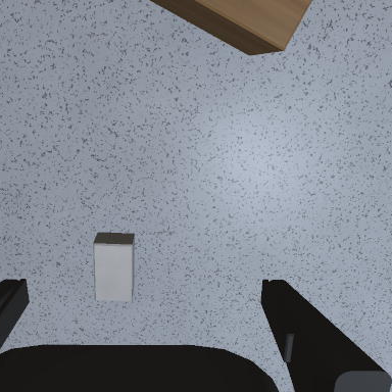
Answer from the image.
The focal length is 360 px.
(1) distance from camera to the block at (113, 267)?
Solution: 0.253 m
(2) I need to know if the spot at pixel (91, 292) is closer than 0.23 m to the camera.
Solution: no
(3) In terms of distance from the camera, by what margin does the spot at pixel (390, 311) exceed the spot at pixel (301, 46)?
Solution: 0.076 m
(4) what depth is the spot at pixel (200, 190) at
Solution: 0.260 m
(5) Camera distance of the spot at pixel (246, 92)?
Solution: 0.239 m
